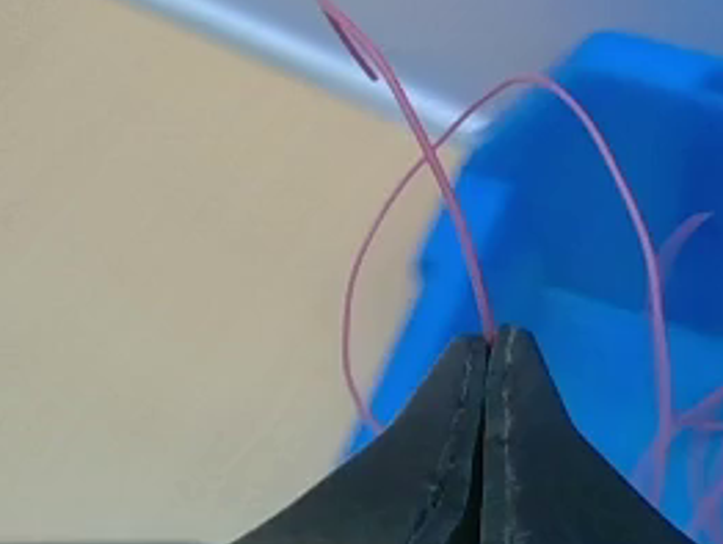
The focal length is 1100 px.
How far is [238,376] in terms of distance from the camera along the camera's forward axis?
0.328 metres

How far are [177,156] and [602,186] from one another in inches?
6.53

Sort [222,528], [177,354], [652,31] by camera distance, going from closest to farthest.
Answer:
[652,31]
[222,528]
[177,354]

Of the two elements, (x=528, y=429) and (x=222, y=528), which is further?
(x=222, y=528)

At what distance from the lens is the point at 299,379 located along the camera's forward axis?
1.063 ft

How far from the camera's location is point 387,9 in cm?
33.8

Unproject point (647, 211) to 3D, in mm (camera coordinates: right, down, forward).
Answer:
(69, -15, 256)

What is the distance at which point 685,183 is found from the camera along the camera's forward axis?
0.240 meters

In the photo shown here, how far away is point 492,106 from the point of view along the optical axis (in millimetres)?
345

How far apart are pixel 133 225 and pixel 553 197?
0.151m

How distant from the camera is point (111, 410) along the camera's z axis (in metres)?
0.331

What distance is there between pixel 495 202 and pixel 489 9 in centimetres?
6.7

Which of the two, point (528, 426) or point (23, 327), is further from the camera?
point (23, 327)

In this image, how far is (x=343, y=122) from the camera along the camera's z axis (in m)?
0.365

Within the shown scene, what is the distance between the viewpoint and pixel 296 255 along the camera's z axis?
344 millimetres

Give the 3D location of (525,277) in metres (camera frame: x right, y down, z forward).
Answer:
(0.044, 0.001, 0.292)

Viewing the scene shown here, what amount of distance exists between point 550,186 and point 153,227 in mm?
146
